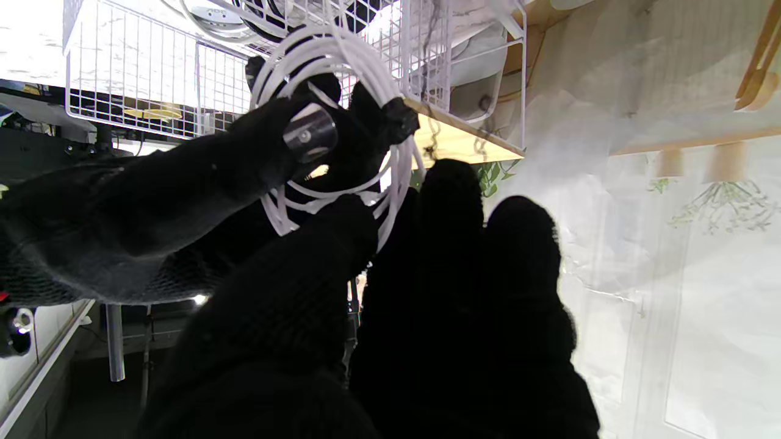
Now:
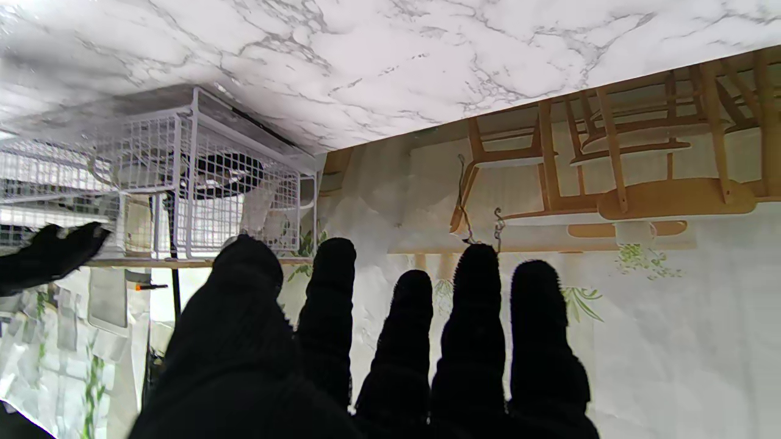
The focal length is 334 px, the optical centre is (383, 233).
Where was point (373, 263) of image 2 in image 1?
[584, 170]
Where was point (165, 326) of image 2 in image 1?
hidden
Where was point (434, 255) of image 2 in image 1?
[700, 148]
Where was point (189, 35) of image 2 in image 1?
out of view
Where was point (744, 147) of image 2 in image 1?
out of view
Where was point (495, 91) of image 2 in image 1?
out of view
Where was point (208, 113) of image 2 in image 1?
out of view
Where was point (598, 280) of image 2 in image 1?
out of view
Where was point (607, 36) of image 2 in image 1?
out of view
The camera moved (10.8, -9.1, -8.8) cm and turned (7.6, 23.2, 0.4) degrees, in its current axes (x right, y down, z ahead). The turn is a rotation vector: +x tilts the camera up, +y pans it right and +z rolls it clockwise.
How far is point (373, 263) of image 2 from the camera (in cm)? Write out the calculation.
Match in image 1: (584, 170)
Lens distortion: small
With the camera's turn undone = (584, 170) rotated by (-7.6, -23.2, -0.4) degrees = (427, 220)
Parallax in x = 427 - 373 = 54 px
Pixels from centre = 427 - 383 = 44 px
Depth = (focal length * move right - pixels from centre * move ahead) / parallax = (334 * 10.8 - 44 * (-8.8)) / 54 = (3607.2 - (-387.2)) / 54 = 3994.4 / 54 = 74.0 cm
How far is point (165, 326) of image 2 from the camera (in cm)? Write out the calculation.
Match in image 1: hidden, so can't triangulate
Estimated depth ~ 136.8 cm
